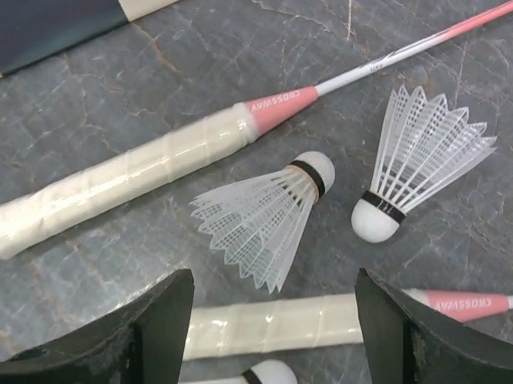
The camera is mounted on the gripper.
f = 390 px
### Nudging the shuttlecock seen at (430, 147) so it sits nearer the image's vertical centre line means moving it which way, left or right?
left

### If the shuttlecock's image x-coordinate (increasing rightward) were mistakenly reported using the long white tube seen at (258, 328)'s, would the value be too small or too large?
too small

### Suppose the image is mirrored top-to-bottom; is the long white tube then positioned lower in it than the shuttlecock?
no

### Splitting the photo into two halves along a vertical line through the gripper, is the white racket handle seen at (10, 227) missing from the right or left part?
right

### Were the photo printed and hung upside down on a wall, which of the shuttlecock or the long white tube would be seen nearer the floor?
the shuttlecock

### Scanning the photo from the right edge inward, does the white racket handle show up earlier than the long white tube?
no

